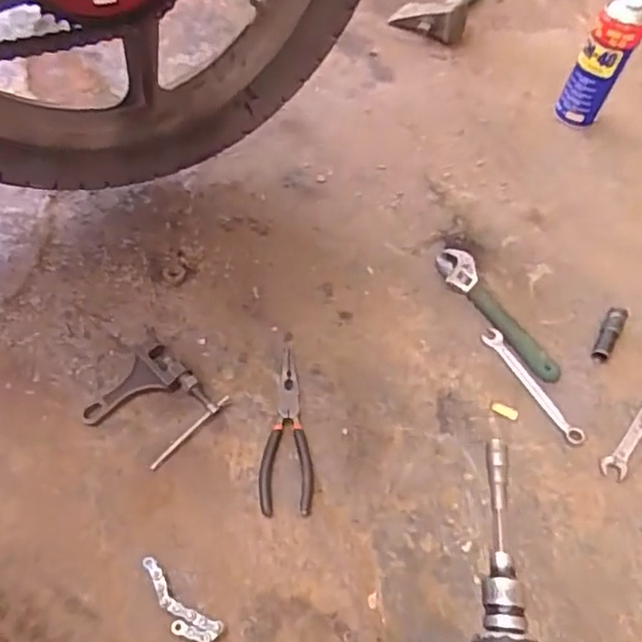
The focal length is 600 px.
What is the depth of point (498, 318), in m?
0.694
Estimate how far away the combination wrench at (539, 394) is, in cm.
65.8
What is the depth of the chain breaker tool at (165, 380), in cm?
62.4
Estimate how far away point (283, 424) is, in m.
0.608
